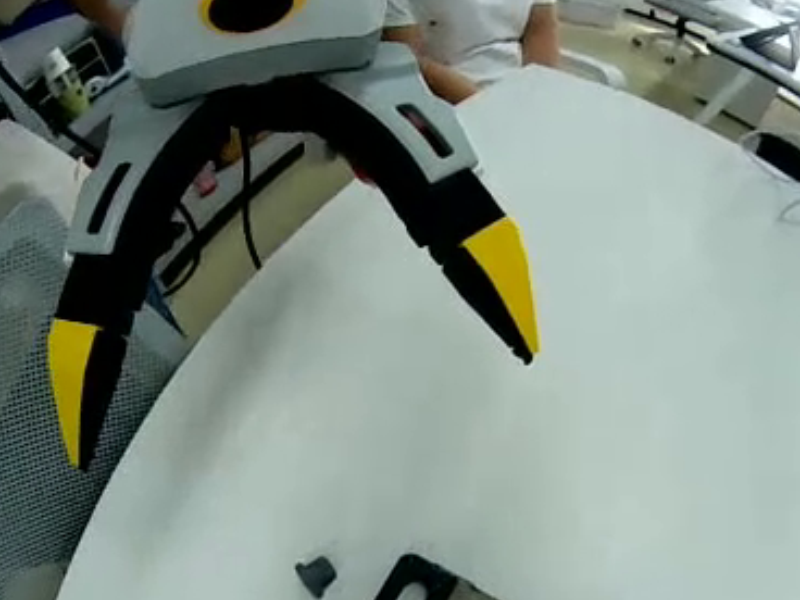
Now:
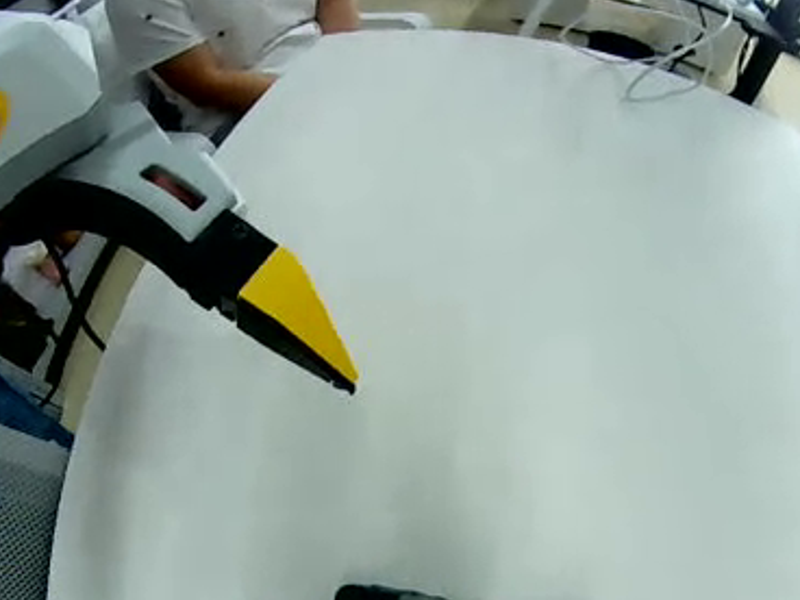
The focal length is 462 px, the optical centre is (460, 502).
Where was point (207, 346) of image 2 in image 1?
[352, 301]
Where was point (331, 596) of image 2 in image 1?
[394, 559]
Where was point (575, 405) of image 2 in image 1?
[656, 469]
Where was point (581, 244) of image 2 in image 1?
[705, 333]
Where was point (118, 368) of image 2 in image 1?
[264, 290]
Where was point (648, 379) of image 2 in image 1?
[725, 469]
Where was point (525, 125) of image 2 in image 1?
[687, 208]
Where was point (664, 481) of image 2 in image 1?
[709, 561]
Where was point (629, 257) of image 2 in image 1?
[741, 358]
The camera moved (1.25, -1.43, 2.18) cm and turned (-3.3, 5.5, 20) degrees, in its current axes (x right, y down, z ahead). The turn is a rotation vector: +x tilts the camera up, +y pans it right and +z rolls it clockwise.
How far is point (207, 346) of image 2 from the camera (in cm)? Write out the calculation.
Same point in image 1: (352, 301)
Lens distortion: too large to triangulate
Depth ~ 20.7 cm
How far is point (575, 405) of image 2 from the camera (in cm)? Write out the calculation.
Same point in image 1: (656, 469)
Lens distortion: too large to triangulate
Depth ~ 20.5 cm
